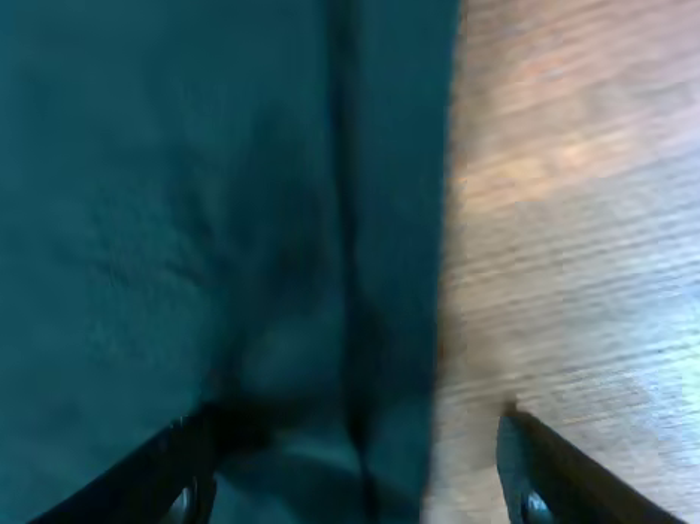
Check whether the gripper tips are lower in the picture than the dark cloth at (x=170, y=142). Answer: yes
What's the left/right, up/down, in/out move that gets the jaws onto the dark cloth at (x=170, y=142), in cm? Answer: left: 3.8, up: 5.2 and forward: 2.2
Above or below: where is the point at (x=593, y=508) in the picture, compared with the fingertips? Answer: below
